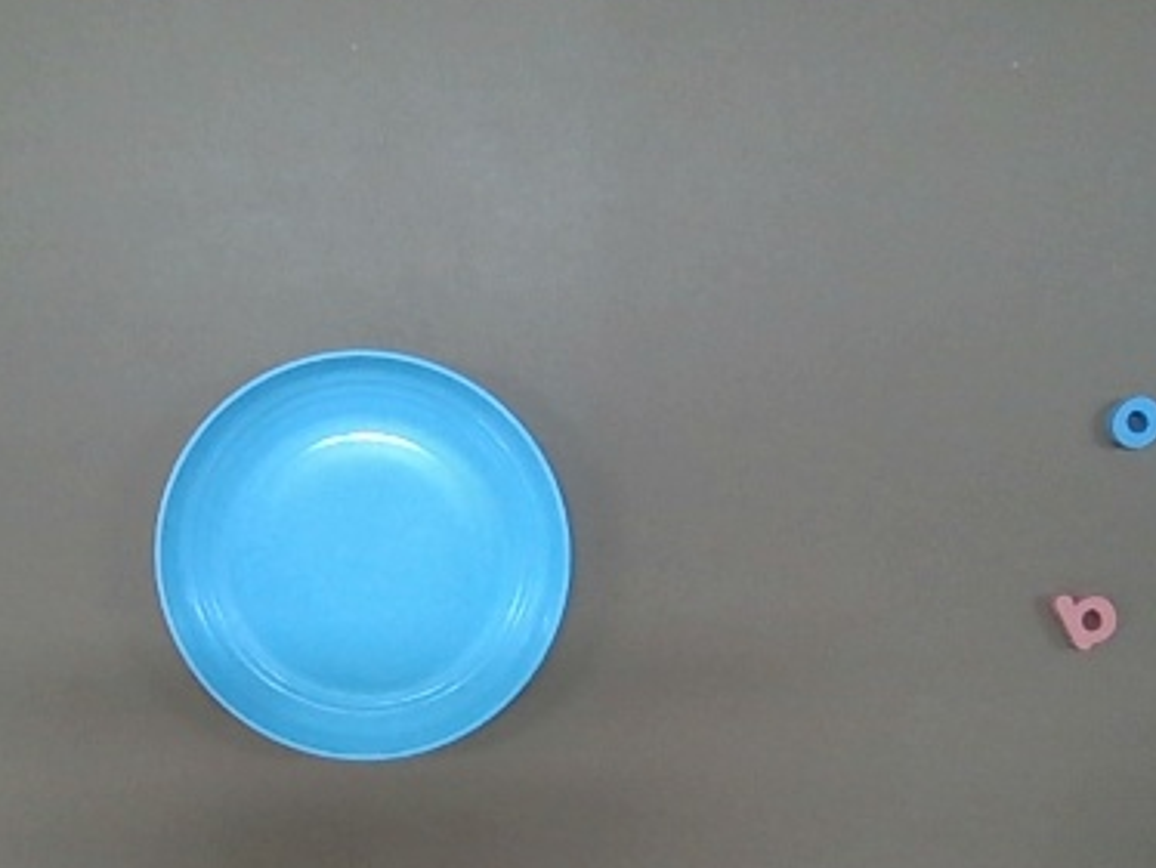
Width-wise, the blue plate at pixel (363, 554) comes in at 19.8 cm.
